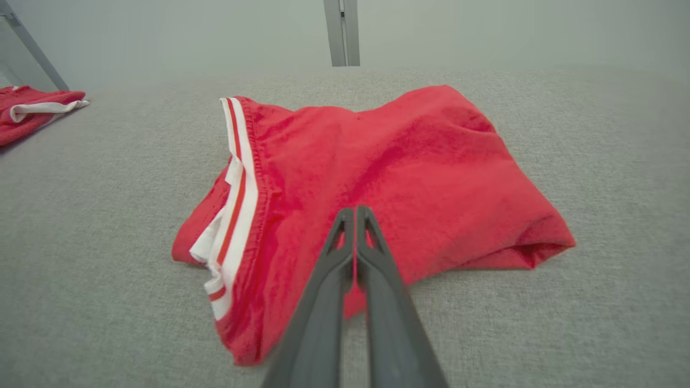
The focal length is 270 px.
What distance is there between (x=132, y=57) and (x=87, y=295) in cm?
92.4

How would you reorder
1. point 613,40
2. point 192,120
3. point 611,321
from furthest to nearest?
point 613,40
point 192,120
point 611,321

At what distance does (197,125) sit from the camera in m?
0.291

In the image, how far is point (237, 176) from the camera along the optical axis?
16.8 cm

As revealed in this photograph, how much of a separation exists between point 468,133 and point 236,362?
182 millimetres

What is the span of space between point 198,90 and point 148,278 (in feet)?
0.985

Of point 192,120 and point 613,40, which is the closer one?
point 192,120

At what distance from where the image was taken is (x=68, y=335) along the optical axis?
6.15 inches

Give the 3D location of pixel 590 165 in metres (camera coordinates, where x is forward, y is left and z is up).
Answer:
(0.199, -0.189, 0.021)

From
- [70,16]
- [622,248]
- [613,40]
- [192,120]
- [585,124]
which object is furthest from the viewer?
[70,16]

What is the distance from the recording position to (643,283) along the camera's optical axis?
0.452 feet

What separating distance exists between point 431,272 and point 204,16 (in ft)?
2.788

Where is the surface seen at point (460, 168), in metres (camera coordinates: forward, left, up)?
(0.160, -0.070, 0.015)

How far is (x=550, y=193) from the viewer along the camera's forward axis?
0.183 meters

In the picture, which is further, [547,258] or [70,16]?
[70,16]

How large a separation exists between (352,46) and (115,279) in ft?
2.239

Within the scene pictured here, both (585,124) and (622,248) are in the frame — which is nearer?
(622,248)

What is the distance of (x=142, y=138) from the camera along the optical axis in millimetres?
286

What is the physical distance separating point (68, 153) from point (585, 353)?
475mm

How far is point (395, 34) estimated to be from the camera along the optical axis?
0.638 m

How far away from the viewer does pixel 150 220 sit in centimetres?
20.1

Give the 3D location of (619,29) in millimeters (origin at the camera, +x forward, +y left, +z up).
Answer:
(549, -605, 362)

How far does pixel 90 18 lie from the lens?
72.3 centimetres
